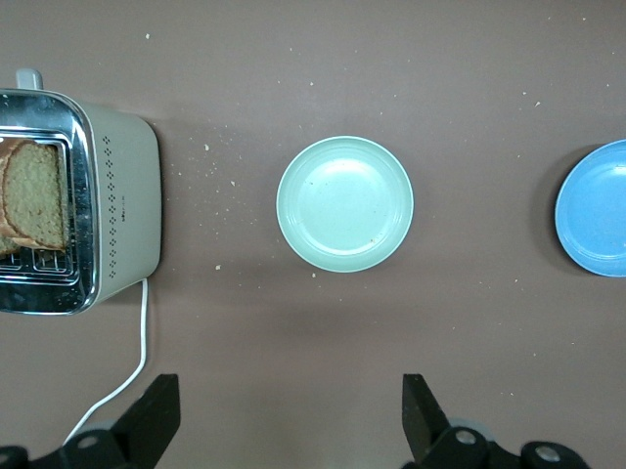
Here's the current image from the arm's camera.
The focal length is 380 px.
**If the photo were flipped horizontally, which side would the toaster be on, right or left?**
Right

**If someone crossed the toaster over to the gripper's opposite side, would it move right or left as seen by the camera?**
Right

